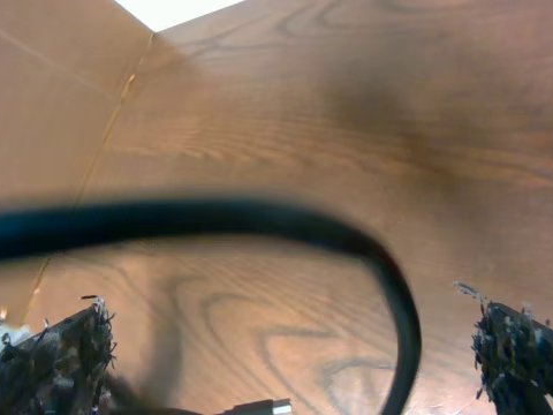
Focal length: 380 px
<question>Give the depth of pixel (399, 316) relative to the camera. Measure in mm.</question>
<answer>347 millimetres</answer>
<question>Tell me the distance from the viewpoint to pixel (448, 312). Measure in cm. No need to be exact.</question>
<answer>32 centimetres</answer>
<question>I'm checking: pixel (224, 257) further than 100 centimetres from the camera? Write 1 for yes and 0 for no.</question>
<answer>0</answer>
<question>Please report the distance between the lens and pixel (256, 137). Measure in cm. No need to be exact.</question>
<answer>57 centimetres</answer>
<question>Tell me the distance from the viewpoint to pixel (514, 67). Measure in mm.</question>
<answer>357 millimetres</answer>
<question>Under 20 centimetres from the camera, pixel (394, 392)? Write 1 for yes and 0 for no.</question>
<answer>0</answer>
